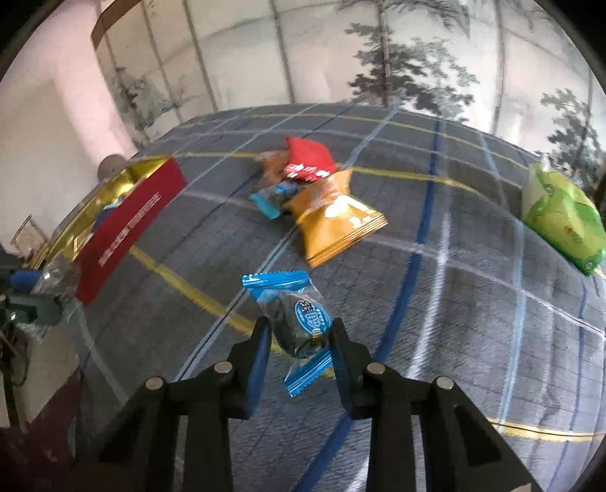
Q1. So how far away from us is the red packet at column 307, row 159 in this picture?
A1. 23.8 cm

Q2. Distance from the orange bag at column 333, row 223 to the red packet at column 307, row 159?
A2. 11.2 cm

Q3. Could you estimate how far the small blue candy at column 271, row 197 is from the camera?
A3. 20.4 cm

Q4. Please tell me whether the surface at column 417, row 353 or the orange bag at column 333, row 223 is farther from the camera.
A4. the orange bag at column 333, row 223

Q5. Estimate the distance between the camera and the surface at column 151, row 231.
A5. 24.5 cm

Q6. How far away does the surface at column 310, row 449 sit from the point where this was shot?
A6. 9.6 cm

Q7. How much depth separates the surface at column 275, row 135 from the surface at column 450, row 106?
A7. 25.2 cm

